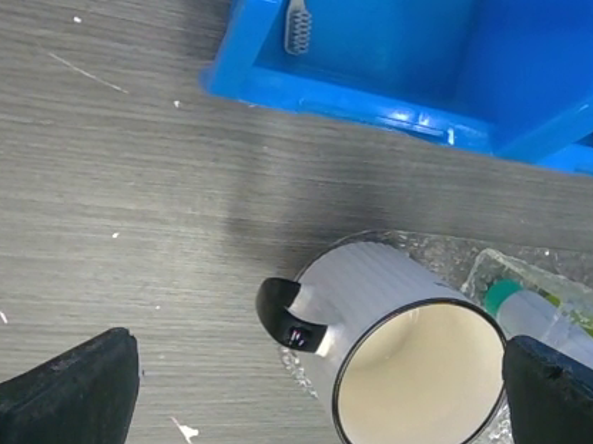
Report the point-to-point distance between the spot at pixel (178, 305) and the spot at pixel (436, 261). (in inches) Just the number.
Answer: 6.1
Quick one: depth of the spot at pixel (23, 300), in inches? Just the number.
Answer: 12.4
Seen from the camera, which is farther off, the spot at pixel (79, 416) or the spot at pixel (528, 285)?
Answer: spot at pixel (528, 285)
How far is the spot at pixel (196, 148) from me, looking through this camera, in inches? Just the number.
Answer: 12.5
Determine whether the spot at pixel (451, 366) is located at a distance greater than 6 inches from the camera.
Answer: yes
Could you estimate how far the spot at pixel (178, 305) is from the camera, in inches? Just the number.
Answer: 13.3
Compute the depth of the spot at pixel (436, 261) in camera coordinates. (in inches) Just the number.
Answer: 14.6
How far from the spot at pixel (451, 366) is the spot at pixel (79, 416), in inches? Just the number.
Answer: 9.2
